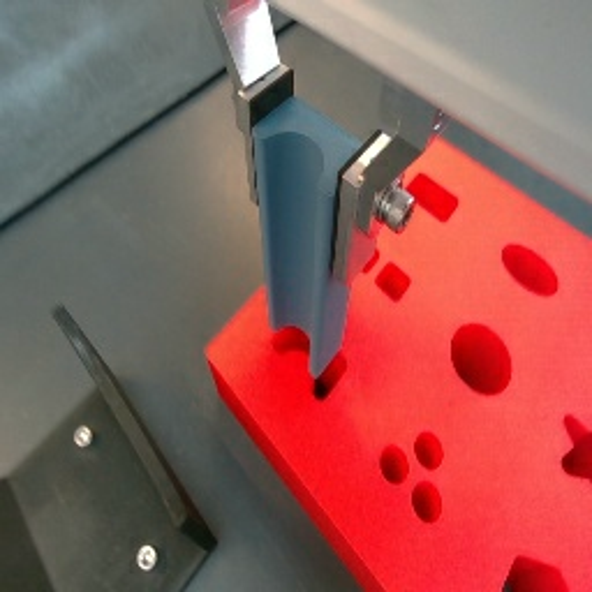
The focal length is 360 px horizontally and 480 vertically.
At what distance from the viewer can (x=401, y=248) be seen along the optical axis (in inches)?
9.70

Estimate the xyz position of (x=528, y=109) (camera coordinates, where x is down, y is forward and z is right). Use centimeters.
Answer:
(-2.4, 6.0, 4.0)

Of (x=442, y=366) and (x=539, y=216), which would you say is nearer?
(x=442, y=366)

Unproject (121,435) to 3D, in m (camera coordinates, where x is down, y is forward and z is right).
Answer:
(0.070, 0.240, -0.112)

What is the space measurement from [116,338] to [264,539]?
0.519ft

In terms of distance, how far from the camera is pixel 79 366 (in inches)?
10.54

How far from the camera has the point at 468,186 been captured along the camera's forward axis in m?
0.270

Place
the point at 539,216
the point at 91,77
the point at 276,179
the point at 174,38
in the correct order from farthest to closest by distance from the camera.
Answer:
the point at 174,38
the point at 91,77
the point at 539,216
the point at 276,179

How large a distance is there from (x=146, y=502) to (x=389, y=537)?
0.145 meters

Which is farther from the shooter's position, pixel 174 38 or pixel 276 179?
pixel 174 38

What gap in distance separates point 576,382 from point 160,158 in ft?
1.188

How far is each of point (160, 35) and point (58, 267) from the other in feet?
0.703

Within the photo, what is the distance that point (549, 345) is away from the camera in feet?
0.702

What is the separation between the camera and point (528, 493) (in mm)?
180

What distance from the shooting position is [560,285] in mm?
232

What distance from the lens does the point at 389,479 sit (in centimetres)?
20.3

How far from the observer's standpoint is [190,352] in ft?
0.887

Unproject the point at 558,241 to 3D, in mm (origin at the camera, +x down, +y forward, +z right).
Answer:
(-28, 247, 186)

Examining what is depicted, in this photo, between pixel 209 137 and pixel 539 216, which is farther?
pixel 209 137

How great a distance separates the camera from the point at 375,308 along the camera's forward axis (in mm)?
227

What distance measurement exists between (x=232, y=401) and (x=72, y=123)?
0.905ft

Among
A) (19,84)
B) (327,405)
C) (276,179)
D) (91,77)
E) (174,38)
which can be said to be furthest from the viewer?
(174,38)

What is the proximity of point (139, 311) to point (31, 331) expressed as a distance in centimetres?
8.5
